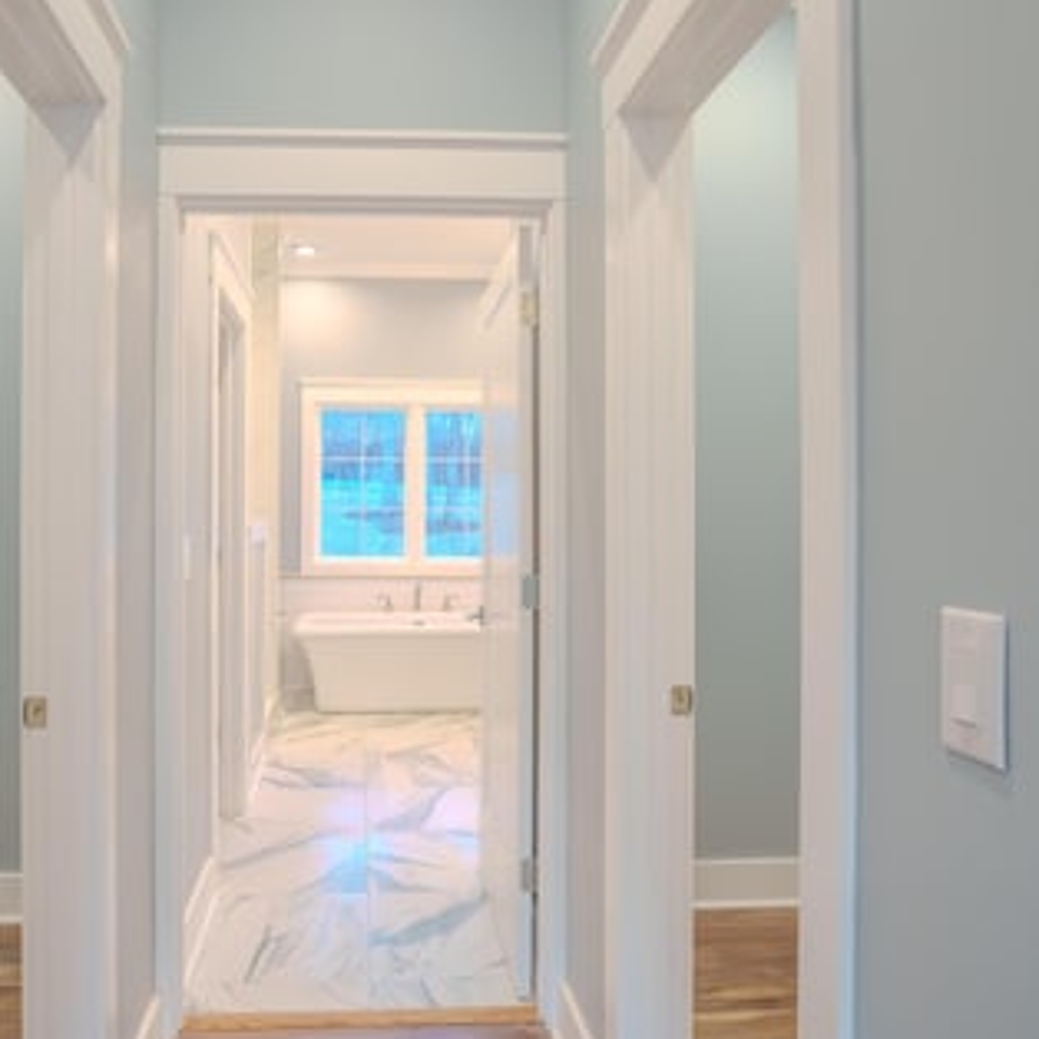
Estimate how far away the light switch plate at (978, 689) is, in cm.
82.0
